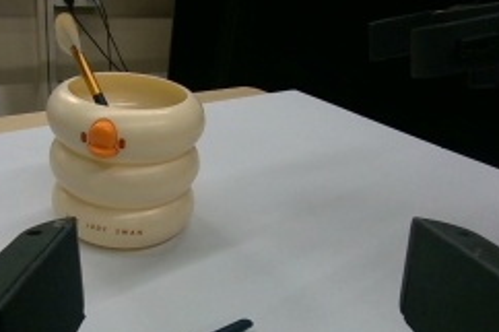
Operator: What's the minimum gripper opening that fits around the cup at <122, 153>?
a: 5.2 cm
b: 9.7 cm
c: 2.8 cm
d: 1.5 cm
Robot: b
